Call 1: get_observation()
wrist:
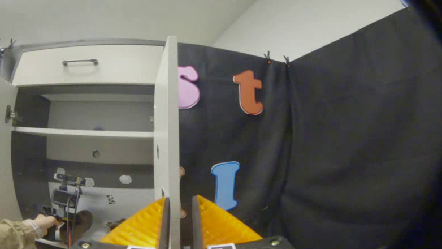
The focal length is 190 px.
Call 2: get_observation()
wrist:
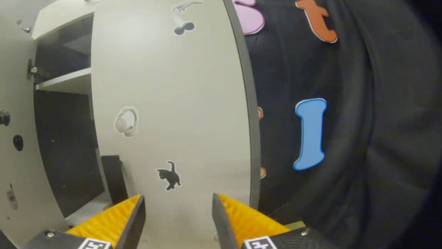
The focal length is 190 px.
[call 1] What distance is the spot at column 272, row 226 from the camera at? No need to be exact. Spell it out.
Ninety-five centimetres.

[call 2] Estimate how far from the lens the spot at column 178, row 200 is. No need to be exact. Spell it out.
Thirty centimetres.

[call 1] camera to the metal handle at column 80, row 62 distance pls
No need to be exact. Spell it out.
Forty centimetres.

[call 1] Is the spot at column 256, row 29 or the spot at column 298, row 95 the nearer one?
The spot at column 298, row 95.

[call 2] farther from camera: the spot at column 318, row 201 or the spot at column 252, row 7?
The spot at column 318, row 201.

